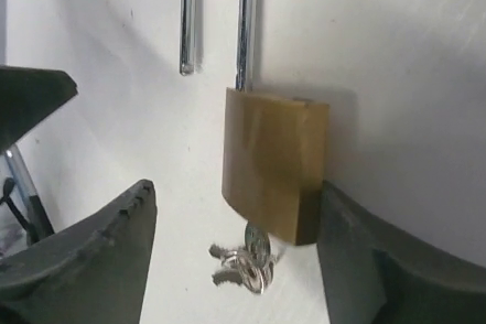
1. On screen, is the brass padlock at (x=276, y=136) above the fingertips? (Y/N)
Y
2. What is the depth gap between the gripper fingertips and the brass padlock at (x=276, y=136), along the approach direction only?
0.008 meters
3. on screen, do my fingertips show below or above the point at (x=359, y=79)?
below
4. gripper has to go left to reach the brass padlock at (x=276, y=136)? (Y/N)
N
